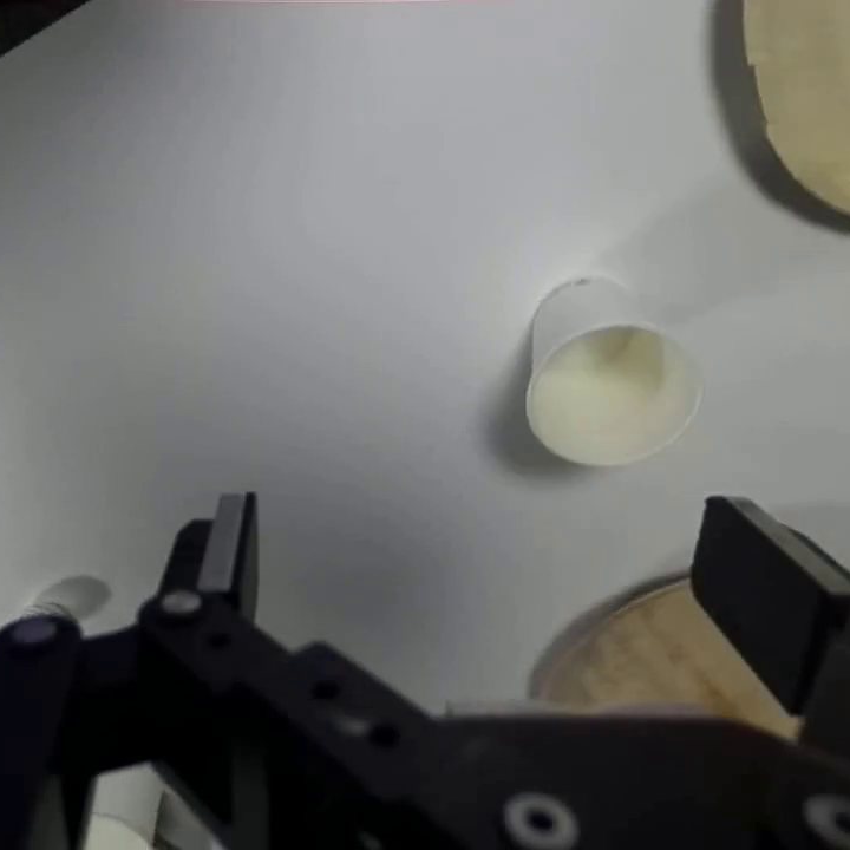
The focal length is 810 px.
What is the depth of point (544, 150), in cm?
40.8
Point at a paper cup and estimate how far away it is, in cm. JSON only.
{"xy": [616, 381], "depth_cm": 43.7}
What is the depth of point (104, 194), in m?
0.446
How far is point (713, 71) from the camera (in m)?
0.380
